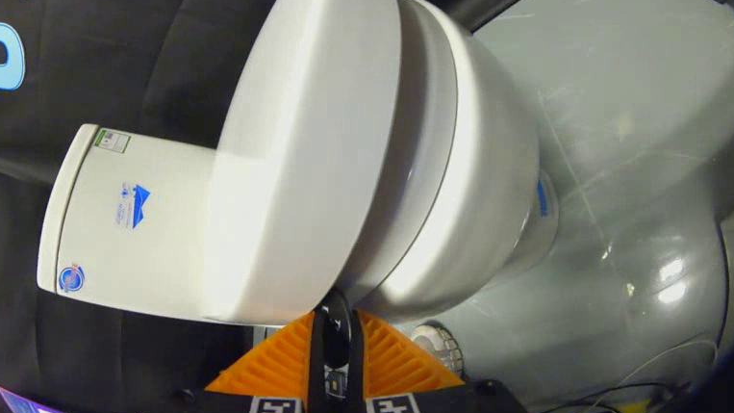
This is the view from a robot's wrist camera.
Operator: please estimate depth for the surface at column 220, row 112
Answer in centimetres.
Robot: The depth is 73.4 centimetres.
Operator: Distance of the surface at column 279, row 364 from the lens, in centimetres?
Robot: Roughly 9.1 centimetres from the viewpoint.
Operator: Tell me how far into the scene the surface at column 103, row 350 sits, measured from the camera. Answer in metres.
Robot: 0.768 metres, roughly.
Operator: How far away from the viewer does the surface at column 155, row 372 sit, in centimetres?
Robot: It's about 87.9 centimetres away.
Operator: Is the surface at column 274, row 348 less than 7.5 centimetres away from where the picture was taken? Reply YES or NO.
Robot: NO
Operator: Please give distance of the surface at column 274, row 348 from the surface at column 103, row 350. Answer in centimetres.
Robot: Estimated: 132.2 centimetres.
